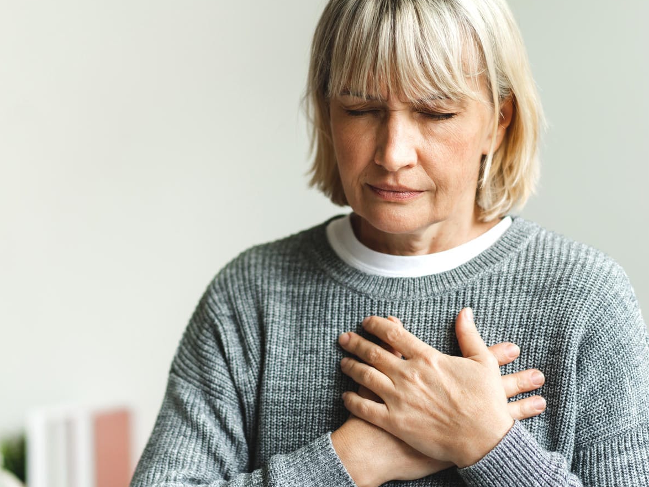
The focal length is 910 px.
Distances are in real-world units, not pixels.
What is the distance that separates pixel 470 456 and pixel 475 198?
14.3 inches

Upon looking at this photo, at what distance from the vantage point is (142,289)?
8.88ft

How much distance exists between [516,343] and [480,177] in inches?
9.1

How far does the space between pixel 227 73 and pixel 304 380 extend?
160 centimetres

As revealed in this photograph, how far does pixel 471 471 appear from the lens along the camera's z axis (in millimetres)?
1064

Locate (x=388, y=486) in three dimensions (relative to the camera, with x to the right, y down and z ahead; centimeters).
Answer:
(8, 30, 115)

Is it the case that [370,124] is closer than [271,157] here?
Yes

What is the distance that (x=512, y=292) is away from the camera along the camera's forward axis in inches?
46.7

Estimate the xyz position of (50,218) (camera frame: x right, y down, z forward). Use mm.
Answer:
(-814, -75, 2678)

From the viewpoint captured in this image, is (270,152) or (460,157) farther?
(270,152)

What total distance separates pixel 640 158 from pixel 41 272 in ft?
5.55

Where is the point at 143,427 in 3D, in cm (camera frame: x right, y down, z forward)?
(-55, 56, 275)

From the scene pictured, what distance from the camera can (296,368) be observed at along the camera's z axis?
1.22m

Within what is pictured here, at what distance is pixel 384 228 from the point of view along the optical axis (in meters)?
1.14

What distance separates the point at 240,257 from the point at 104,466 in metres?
1.50

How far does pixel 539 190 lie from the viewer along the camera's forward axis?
224 centimetres

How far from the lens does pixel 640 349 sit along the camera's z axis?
3.78ft

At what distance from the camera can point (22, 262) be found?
8.82 ft

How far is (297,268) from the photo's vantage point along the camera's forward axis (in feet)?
4.23

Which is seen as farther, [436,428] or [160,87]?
[160,87]

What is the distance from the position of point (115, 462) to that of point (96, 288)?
1.68 ft
